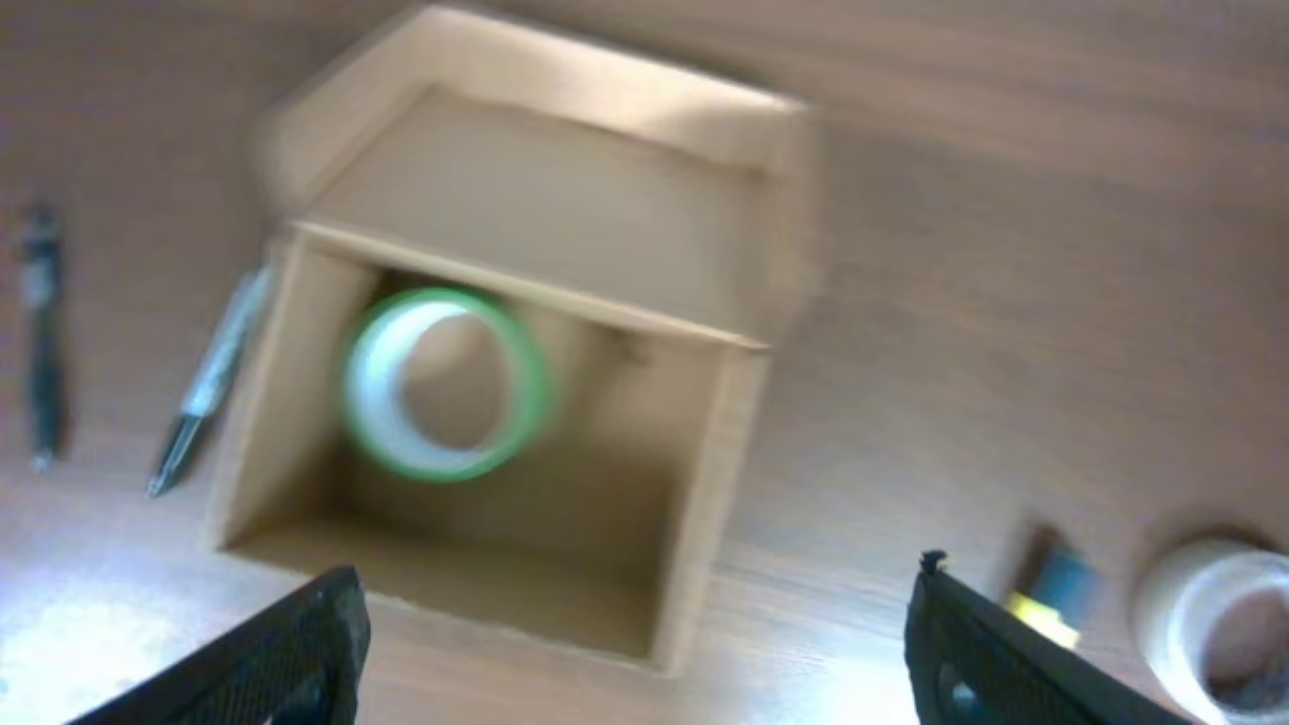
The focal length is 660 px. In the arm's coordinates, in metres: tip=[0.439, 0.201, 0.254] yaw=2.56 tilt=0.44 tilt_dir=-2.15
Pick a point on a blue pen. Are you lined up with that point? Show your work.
Blue pen: pixel (43, 230)
Where the gripper would land: (640, 428)
Error right in the image ~ -0.333 m
Error up in the image ~ 0.106 m
Image right, in the arm's axes = (cos(yaw), sin(yaw)) = (cos(2.56), sin(2.56)) = (-0.836, 0.549)
Image up, in the arm's axes = (-sin(yaw), cos(yaw)) = (-0.549, -0.836)
Move = error right * image right + error up * image up = -0.333 * (-0.836, 0.549) + 0.106 * (-0.549, -0.836) = (0.220, -0.271) m
Goal = tip + move = (0.439, 0.201) + (0.220, -0.271) = (0.659, -0.070) m
Length of the move = sqrt(0.220**2 + (-0.271)**2) = 0.349 m
Lined up (within 0.02 m)? 0.349 >= 0.02, so no
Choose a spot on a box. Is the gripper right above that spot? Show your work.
Box: pixel (520, 164)
Where the gripper would land: (640, 428)
Error right in the image ~ -0.058 m
Error up in the image ~ 0.130 m
Image right, in the arm's axes = (cos(yaw), sin(yaw)) = (cos(2.56), sin(2.56)) = (-0.836, 0.549)
Image up, in the arm's axes = (-sin(yaw), cos(yaw)) = (-0.549, -0.836)
Move = error right * image right + error up * image up = -0.058 * (-0.836, 0.549) + 0.130 * (-0.549, -0.836) = (-0.023, -0.141) m
Goal = tip + move = (0.439, 0.201) + (-0.023, -0.141) = (0.416, 0.060) m
Length of the move = sqrt((-0.023)**2 + (-0.141)**2) = 0.143 m
Lined up (within 0.02 m)? 0.143 >= 0.02, so no
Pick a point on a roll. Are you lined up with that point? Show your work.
Roll: pixel (423, 456)
Where the gripper would land: (640, 428)
Error right in the image ~ -0.111 m
Error up in the image ~ -0.013 m
Image right, in the arm's axes = (cos(yaw), sin(yaw)) = (cos(2.56), sin(2.56)) = (-0.836, 0.549)
Image up, in the arm's axes = (-sin(yaw), cos(yaw)) = (-0.549, -0.836)
Move = error right * image right + error up * image up = -0.111 * (-0.836, 0.549) + (-0.013) * (-0.549, -0.836) = (0.100, -0.050) m
Goal = tip + move = (0.439, 0.201) + (0.100, -0.050) = (0.539, 0.151) m
Length of the move = sqrt(0.100**2 + (-0.050)**2) = 0.112 m
Lined up (within 0.02 m)? 0.112 >= 0.02, so no
